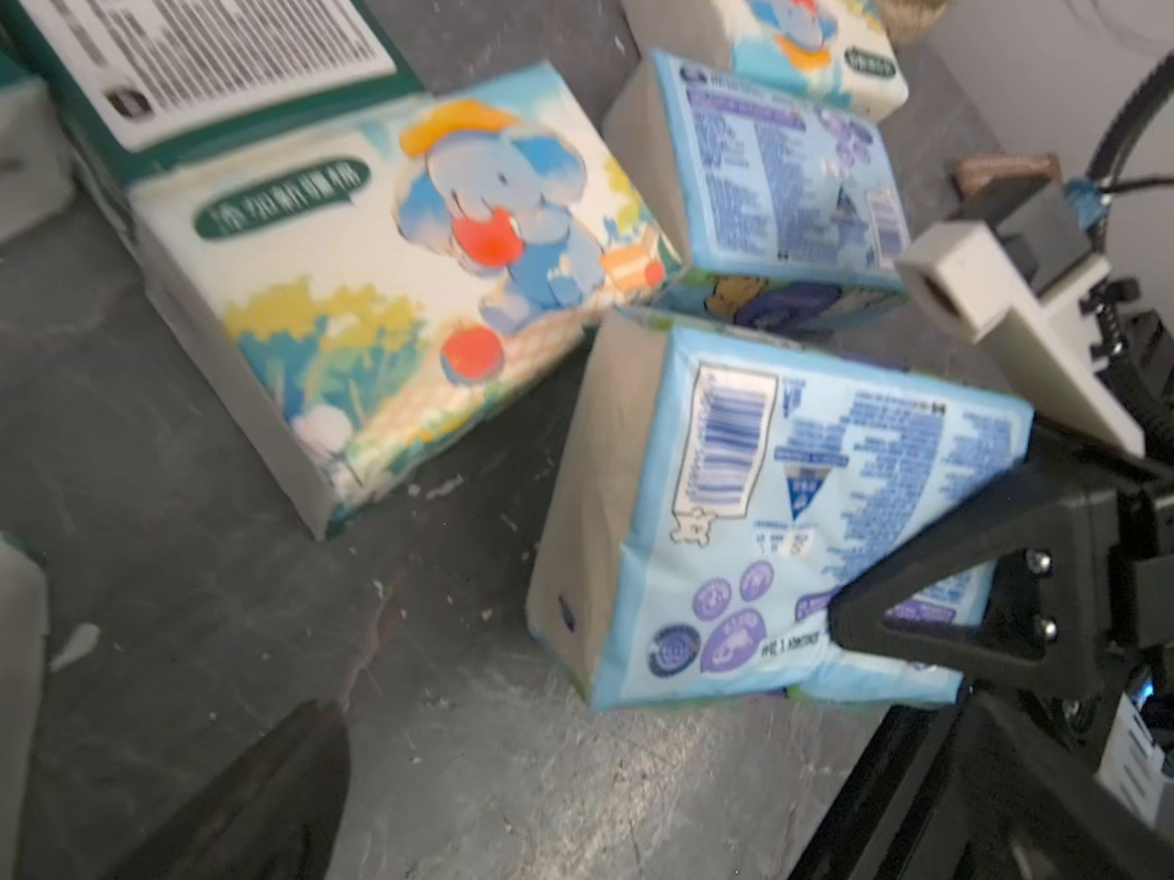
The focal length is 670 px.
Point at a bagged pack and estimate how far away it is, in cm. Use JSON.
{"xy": [758, 460], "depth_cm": 16.8}
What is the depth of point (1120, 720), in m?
0.35
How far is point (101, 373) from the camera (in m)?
0.19
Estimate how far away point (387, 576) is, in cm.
20.8
